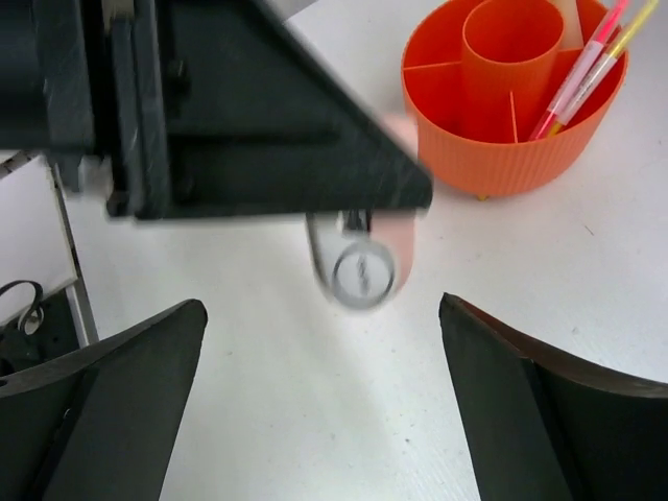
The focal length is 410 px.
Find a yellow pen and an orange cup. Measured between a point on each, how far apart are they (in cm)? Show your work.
Yellow pen: at (603, 65), depth ≈ 26.7 cm
Orange cup: at (514, 37), depth ≈ 29.1 cm
Offset across the image ≈ 5.8 cm
Depth offset = 29.1 - 26.7 = 2.4 cm
Distance = √(offset across the image² + depth offset²) = √(5.8² + 2.4²) = 6.3 cm
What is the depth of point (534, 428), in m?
0.079
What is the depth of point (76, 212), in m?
0.462
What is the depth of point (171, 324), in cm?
12.0
